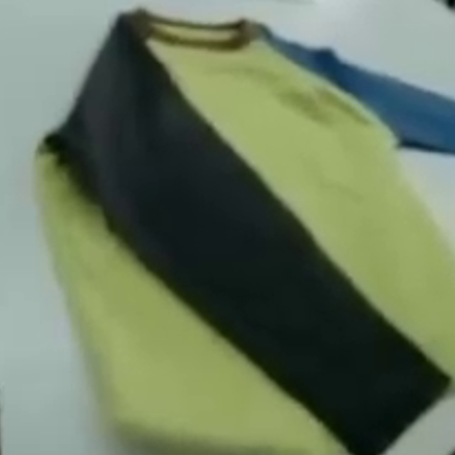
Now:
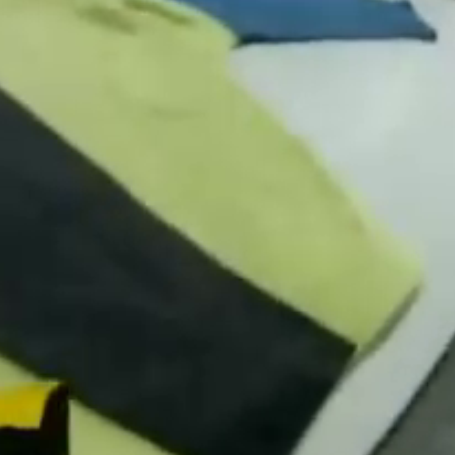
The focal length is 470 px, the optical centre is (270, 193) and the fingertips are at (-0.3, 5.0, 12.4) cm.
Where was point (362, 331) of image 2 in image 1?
out of view
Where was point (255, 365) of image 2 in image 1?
[378, 374]
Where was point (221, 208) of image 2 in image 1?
[375, 266]
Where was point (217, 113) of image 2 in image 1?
[380, 197]
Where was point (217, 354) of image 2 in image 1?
[354, 360]
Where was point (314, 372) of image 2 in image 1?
[419, 389]
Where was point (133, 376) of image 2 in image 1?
[296, 359]
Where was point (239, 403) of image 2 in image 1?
[363, 396]
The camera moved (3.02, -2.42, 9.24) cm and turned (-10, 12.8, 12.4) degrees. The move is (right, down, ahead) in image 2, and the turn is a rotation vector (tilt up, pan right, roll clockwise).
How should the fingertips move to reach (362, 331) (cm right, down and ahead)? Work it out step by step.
Same point in image 1: out of view, so can't triangulate
Depth ≈ 22.7 cm
Right of the camera ≈ 4.6 cm
Down from the camera ≈ 6.9 cm
From the fingertips = (right, down, depth) − fingertips = (4.6, 6.9, 22.7) − (-0.3, 5.0, 12.4) = (4.9, 1.9, 10.3) cm
If I closed now, would that point be between the fingertips? no
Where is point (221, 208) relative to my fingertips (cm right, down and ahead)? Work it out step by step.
Same point in image 1: (375, 266)
Lens distortion: too large to triangulate
Depth ≈ 24.7 cm
Right of the camera = (x − centre x) × depth ÷ focal length = (221 − 270) × 24.7 ÷ 470 = -2.6 cm
Down from the camera = (y − centre y) × depth ÷ focal length = (208 − 193) × 24.7 ÷ 470 = 0.8 cm
From the fingertips = (right, down, depth) − fingertips = (-2.6, 0.8, 24.7) − (-0.3, 5.0, 12.4) = (-2.3, -4.2, 12.3) cm
If I closed now, would that point be between the fingertips? no
